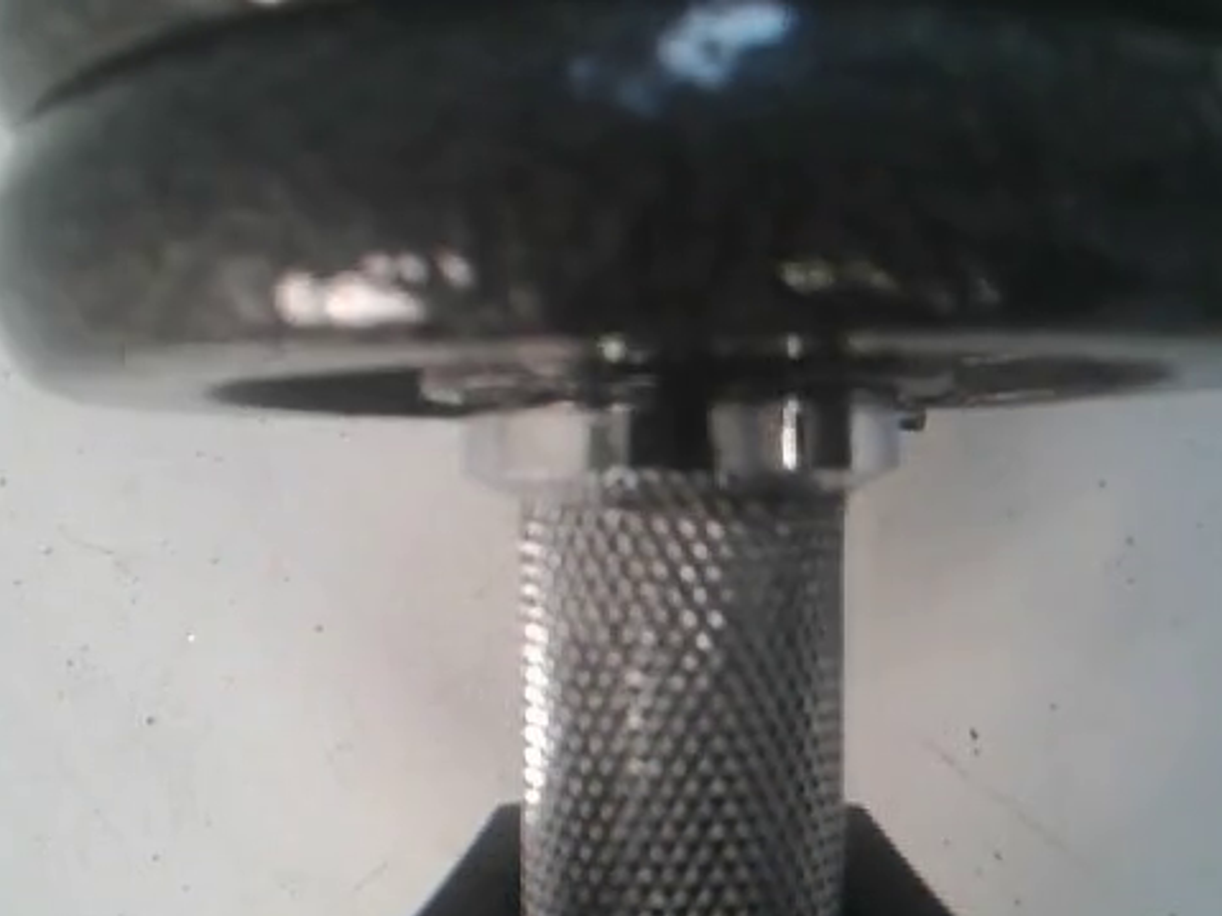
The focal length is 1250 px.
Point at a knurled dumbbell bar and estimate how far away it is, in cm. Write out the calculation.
Location: (679, 718)
Edges: (521, 845), (843, 845)
Span in the image = 843 − 521 = 322 px
Actual span ≈ 2.3 cm
Depth = focal length × actual span / span in the image = 1250 × 2.3 / 322 = 8.9 cm
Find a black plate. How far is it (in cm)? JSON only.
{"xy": [679, 215], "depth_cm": 5.9}
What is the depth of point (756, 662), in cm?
8.4
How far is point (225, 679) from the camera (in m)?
0.159
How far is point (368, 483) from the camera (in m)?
0.157
